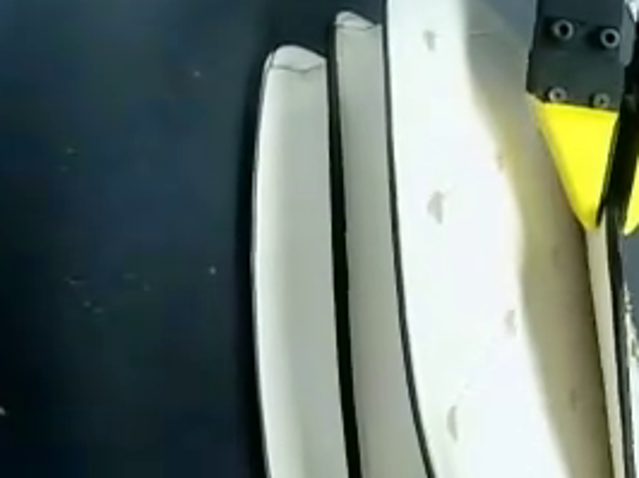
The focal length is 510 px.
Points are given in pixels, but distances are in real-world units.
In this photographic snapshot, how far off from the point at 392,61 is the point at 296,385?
91 mm

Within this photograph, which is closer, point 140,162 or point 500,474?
point 500,474

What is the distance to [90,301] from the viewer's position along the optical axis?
0.127m

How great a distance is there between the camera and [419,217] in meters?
0.106

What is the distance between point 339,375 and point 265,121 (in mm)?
85

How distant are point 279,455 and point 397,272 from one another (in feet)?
0.225

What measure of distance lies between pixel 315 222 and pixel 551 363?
83mm

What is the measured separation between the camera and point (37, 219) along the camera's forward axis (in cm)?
12.6

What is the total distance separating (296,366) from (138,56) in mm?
113

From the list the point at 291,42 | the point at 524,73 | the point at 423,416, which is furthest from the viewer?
the point at 291,42

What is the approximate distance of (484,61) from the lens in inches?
5.53

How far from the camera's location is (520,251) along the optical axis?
0.129m

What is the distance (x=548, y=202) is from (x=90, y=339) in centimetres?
13.8

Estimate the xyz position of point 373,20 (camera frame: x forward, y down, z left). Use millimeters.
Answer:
(217, -100, -18)

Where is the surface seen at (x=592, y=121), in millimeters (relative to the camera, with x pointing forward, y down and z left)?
(118, -34, -69)

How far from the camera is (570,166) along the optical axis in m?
0.126

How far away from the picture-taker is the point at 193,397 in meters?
0.133

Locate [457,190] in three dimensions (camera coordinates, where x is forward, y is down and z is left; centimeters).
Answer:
(11.7, -1.2, -3.2)

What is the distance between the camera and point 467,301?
0.110 meters

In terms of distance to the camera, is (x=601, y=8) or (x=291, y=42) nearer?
(x=601, y=8)

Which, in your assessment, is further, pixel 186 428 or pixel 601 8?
pixel 186 428

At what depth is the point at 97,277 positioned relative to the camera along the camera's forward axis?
13.0 centimetres

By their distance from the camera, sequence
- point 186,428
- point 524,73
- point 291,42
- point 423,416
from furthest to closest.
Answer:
point 291,42 → point 524,73 → point 186,428 → point 423,416
